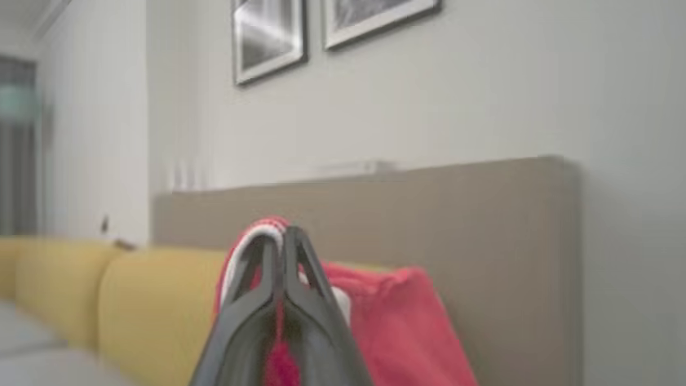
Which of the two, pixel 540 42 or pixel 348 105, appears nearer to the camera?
pixel 540 42

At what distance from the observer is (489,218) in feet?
2.661

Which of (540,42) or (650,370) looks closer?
(650,370)

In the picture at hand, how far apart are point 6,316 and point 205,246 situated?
109.3cm

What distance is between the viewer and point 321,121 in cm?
139.2

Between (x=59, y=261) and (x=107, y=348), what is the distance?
572mm

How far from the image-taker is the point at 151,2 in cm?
169.7

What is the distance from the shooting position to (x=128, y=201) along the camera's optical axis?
175.5 cm

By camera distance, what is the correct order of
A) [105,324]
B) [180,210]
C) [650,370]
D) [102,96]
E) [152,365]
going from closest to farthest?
[650,370] < [152,365] < [105,324] < [180,210] < [102,96]

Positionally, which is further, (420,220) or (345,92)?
(345,92)

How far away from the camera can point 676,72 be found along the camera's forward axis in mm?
857

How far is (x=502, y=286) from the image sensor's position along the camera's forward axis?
0.790m

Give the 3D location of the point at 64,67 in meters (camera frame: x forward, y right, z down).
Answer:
(2.387, -1.835, -0.846)

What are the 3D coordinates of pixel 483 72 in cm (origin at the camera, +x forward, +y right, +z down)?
(107.8, 34.7, -30.4)

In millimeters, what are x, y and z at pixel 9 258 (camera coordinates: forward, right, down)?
(1949, -1882, 368)

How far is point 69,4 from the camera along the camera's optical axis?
2.337m

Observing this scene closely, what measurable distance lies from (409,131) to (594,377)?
723 millimetres

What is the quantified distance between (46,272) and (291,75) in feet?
4.517

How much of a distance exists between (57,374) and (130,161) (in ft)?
3.463

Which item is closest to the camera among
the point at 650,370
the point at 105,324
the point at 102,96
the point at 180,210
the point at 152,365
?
the point at 650,370

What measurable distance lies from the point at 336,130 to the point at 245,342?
4.281 ft

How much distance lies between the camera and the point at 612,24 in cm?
92.1

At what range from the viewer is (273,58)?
151.3 centimetres
